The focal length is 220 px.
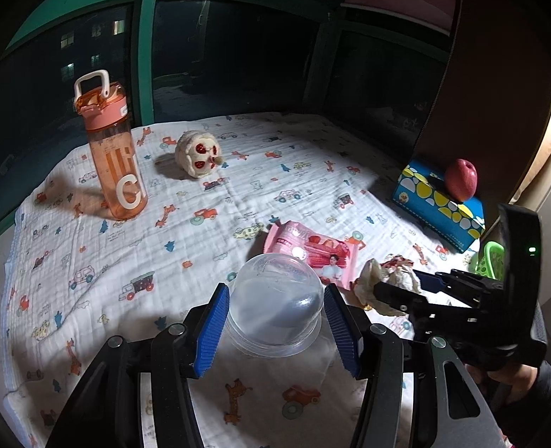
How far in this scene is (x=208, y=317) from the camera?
85 mm

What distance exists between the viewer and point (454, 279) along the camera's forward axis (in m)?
0.16

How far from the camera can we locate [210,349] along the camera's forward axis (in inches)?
2.98

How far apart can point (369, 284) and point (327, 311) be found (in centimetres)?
10.2

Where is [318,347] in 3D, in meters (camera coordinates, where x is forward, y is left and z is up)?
(0.210, -0.048, -0.136)

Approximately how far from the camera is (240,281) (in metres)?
0.12

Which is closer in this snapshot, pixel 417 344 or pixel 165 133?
pixel 417 344

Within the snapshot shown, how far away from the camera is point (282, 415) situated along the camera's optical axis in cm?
15.2

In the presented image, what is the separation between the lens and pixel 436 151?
1.411ft

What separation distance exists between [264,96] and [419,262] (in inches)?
25.35

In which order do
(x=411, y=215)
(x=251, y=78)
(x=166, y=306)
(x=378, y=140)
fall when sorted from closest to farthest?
(x=166, y=306) → (x=411, y=215) → (x=251, y=78) → (x=378, y=140)

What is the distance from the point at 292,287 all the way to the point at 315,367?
0.468ft

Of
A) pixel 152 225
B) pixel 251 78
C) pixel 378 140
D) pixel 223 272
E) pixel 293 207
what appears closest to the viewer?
pixel 223 272

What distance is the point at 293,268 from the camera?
130mm

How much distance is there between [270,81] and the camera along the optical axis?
1.979 feet

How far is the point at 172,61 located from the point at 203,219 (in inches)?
16.19

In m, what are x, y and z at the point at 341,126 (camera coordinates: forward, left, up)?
(0.737, -0.248, 0.368)

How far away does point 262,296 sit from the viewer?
112mm

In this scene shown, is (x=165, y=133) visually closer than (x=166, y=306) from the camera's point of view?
No

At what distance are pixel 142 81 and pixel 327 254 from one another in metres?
0.52

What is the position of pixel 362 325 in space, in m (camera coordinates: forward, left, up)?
(0.079, -0.037, -0.042)

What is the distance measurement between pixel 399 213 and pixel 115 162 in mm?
517

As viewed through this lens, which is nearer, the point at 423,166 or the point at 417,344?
the point at 417,344
